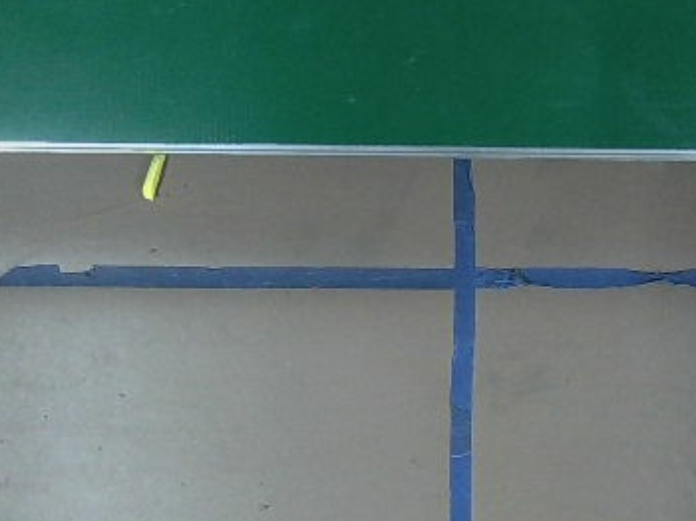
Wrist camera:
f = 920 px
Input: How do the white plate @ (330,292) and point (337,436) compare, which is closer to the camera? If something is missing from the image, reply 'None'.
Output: None
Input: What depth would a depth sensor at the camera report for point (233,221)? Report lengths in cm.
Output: about 44 cm
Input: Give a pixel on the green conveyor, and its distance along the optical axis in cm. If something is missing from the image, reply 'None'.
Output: (374,4), 37 cm
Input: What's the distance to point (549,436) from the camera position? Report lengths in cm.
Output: about 44 cm
